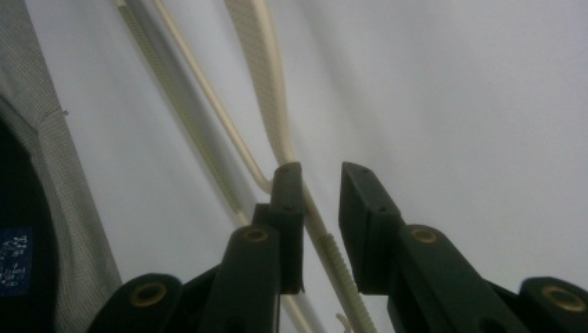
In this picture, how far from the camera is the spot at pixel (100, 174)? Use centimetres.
19.2cm.
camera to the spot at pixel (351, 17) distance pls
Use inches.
8.4in.
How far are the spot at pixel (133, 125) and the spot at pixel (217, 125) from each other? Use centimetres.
5.4cm.
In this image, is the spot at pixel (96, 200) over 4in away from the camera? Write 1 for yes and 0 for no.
1
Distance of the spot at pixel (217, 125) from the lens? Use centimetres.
20.0cm.
